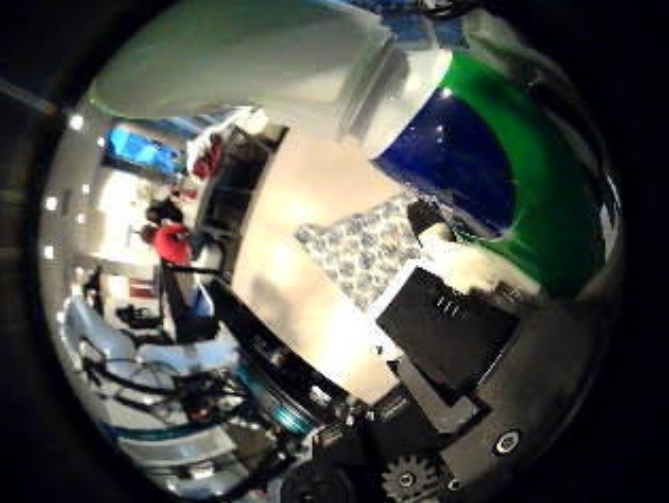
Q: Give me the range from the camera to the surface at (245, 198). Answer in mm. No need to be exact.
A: around 1764 mm
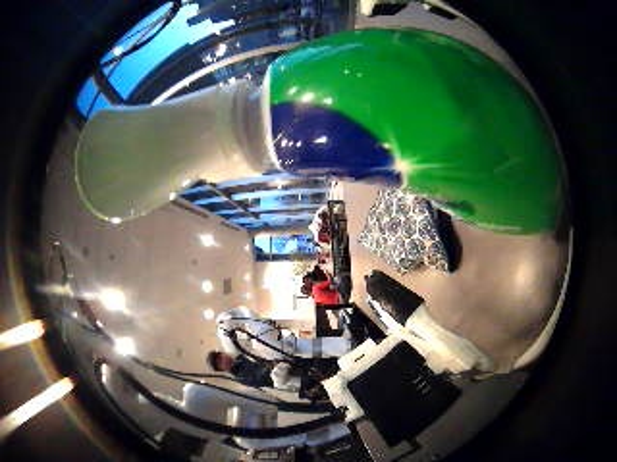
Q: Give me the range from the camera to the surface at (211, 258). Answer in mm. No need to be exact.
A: around 4035 mm
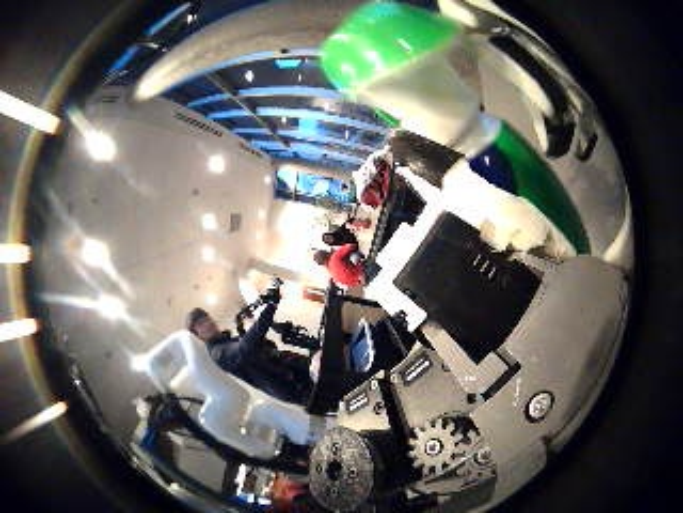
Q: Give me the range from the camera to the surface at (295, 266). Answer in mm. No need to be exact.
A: around 5951 mm
